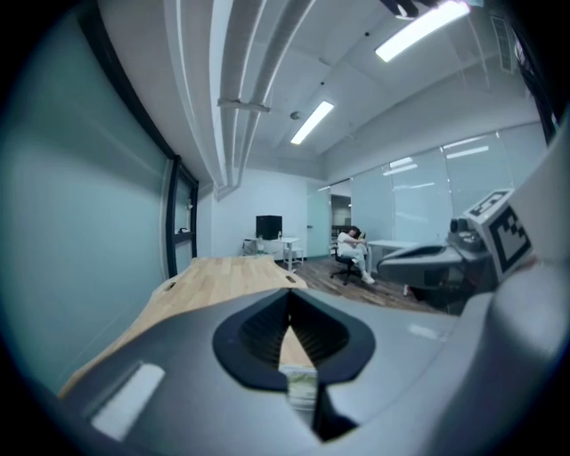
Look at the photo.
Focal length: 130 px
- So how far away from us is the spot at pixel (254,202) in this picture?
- 3.405 m
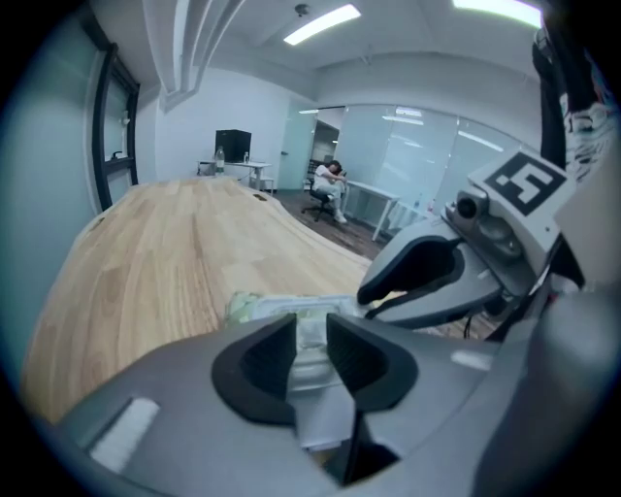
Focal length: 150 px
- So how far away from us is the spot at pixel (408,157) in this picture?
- 2.076 m
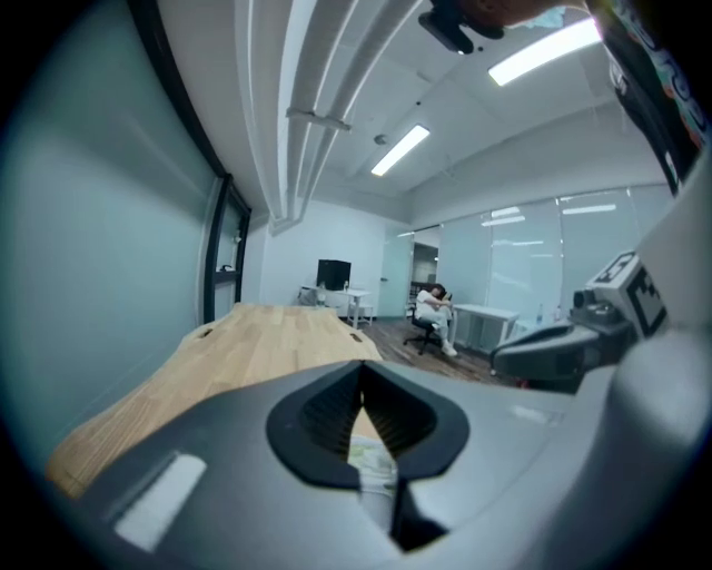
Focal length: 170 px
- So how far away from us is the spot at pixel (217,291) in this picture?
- 1.438 m
